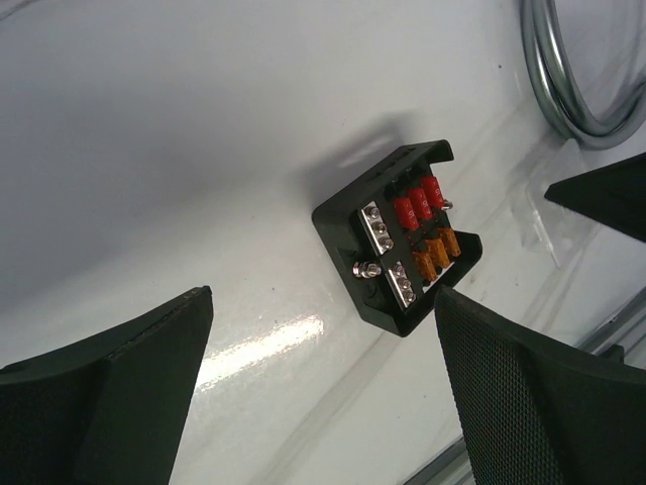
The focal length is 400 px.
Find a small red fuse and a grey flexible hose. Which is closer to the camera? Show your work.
Small red fuse: pixel (402, 204), depth ≈ 21.8 cm
Grey flexible hose: pixel (561, 101), depth ≈ 33.0 cm
Compare the depths: 21.8 < 33.0
Closer to the camera: small red fuse
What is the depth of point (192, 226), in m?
0.186
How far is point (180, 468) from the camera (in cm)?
19.6
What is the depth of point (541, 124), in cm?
34.2
